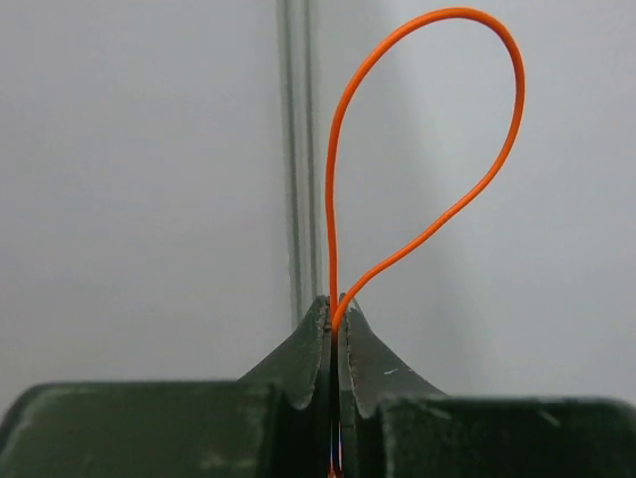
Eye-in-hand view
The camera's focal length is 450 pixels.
Which has the larger distance to the camera, the point at (551, 224) or the point at (618, 93)? Answer in a sentence.
=> The point at (551, 224) lies farther out.
How far off is the point at (344, 308) from whoever took this picture in inches? Tell me briefly.
=> Maybe 5.0 in.
Out of the point at (29, 461) and the point at (38, 302), which is closer in? Answer in a sentence.
=> That would be the point at (29, 461).
How far apart are the point at (550, 130) and the point at (141, 178) in real space, point to point in inches? Answer in a sentence.
=> It comes to 13.6 in.
Not the pixel distance, the real one: how far is the point at (29, 461) from the point at (38, 302) in inches? Tell me briefly.
=> Looks like 14.9 in.
Give me the depth of the point at (141, 178). [inches] Tell me briefly.
=> Maybe 15.5 in.
Depth to the point at (550, 130), please. [inches] Tell me briefly.
=> 13.9 in.
Quick check: how far is the point at (551, 224) from the point at (618, 93) in inches? Tell me briefly.
=> Just about 4.4 in.
